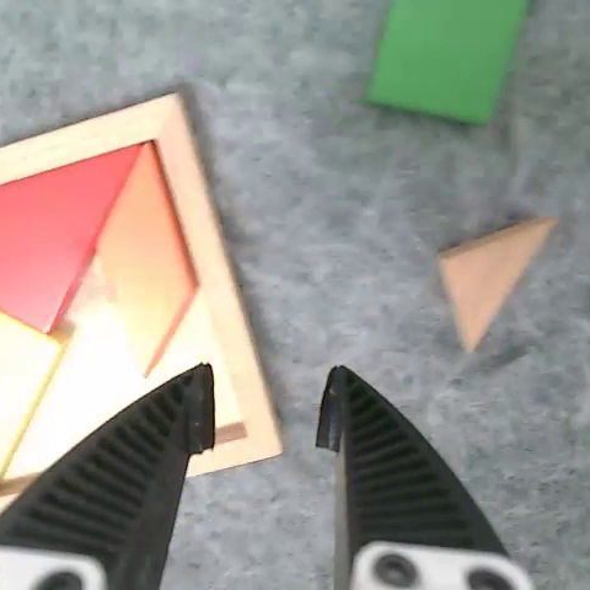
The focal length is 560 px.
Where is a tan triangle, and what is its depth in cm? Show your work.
Pixel: (491, 275)
Edge pixels: (453, 247), (514, 286)
Span in the image = √((514 - 453)² + (286 - 247)²) = 72 px
Actual span ≈ 2.2 cm
Distance = focal length × actual span / span in the image = 560 × 2.2 / 72 = 17.1 cm
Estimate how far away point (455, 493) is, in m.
0.09
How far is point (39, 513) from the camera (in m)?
0.08
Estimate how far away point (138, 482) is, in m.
0.09
